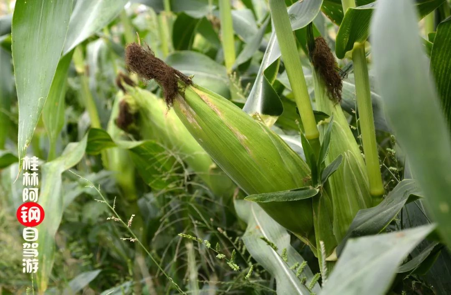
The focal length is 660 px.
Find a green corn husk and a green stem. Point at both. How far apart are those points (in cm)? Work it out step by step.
Green corn husk: at (349, 168), depth ≈ 86.0 cm
Green stem: at (367, 120), depth ≈ 85.1 cm
Difference across the image ≈ 6.5 cm
Depth difference = 86.0 - 85.1 = 0.9 cm
Total distance = √(difference across the image² + depth difference²) = √(6.5² + 0.9²) = 6.6 cm
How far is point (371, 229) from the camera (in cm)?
81.4
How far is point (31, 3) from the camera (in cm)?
87.7
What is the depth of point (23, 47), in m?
0.86
